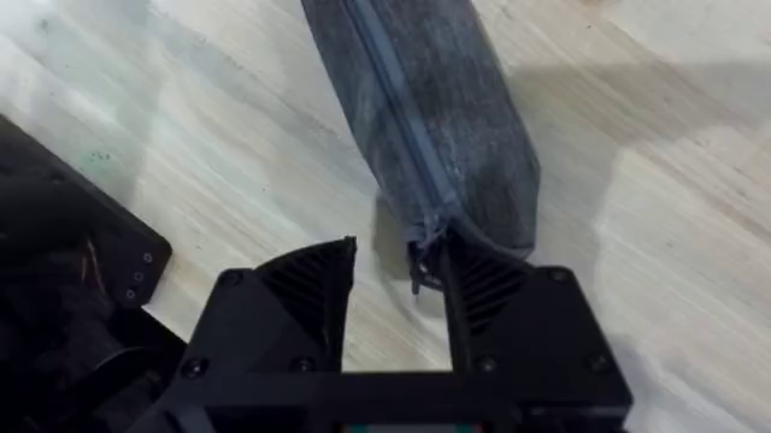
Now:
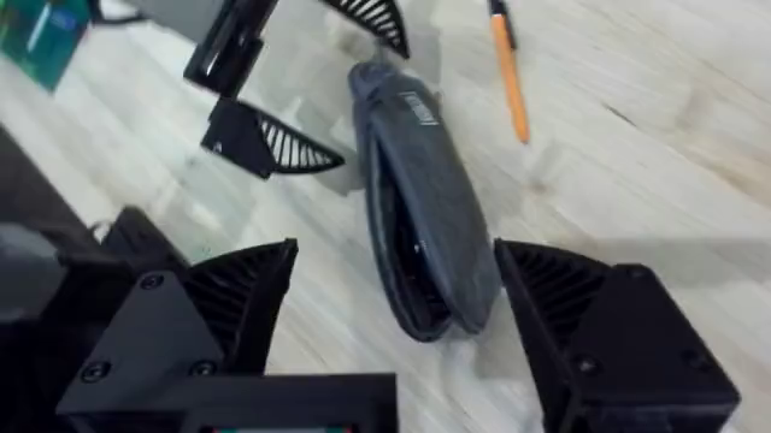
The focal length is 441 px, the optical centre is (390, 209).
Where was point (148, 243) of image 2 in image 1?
[20, 157]
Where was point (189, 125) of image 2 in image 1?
out of view
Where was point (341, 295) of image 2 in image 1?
[308, 195]
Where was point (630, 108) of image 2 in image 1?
out of view
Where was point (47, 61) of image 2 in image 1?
out of view
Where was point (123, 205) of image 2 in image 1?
out of view
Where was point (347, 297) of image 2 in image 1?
[317, 198]
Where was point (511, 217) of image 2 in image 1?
[552, 45]
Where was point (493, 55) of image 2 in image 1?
out of view
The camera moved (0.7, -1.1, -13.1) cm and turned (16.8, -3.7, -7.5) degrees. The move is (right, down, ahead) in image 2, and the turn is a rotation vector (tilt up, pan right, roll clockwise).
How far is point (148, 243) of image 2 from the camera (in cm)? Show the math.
In image 1: (20, 157)
Lens distortion: small
With the camera's turn undone = (20, 157) rotated by (-16.8, 3.7, 7.5) degrees = (69, 242)
Parallax in x = 69 − 148 = -79 px
Pixels from centre = 69 − 390 = -321 px
Depth = (focal length × move right − pixels from centre × move ahead) / parallax = (441 × 0.7 − (-321) × (-13.1)) / (-79) = (308.7 − 4205.1) / (-79) = -3896.4 / (-79) = 49.3 cm
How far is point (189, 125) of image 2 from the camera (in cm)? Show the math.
In image 1: out of view, so can't triangulate
Depth ≈ 50.1 cm
